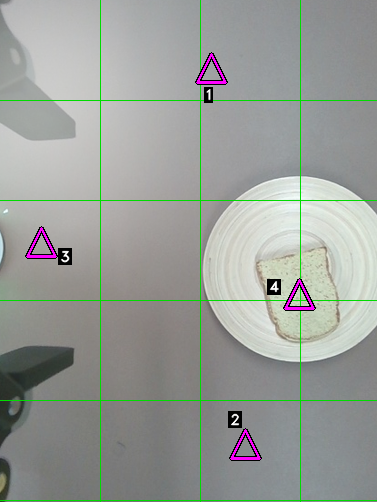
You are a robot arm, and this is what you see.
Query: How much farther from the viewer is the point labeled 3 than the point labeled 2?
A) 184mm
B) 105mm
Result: B)
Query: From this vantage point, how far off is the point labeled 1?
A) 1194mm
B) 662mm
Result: B)
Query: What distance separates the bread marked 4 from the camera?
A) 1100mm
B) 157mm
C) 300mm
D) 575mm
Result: D)
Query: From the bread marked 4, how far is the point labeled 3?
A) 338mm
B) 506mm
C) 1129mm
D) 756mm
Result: B)
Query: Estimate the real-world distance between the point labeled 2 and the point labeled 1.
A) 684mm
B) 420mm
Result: A)
